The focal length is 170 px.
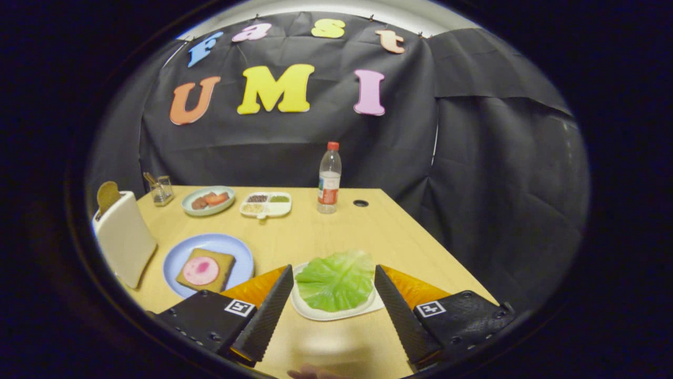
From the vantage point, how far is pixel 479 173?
0.578 m

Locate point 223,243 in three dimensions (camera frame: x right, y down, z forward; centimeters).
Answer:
(-25.2, 12.4, 28.1)

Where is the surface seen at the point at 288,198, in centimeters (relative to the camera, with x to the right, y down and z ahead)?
(-18.0, 2.1, 55.8)

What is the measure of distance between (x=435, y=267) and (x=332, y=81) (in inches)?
36.30

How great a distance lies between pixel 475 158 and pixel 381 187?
54.8cm

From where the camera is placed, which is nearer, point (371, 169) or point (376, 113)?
point (376, 113)

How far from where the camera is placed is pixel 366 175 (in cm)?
88.9

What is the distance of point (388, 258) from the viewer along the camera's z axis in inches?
13.00

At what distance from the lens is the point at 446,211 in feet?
2.546

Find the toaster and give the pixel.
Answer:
[124,237]

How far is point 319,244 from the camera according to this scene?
0.361 metres

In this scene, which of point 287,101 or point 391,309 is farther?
point 287,101

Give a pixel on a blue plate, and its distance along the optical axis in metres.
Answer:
[237,247], 0.273 metres

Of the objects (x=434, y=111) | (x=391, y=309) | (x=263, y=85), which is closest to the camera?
(x=391, y=309)

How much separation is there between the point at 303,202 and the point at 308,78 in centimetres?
67.2

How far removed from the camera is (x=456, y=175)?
2.319ft

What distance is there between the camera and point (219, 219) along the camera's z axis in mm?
393

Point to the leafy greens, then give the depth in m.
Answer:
(336,280), 0.249 m

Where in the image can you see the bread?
(205, 269)

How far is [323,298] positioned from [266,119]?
2.613ft

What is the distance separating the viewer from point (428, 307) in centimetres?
6.0
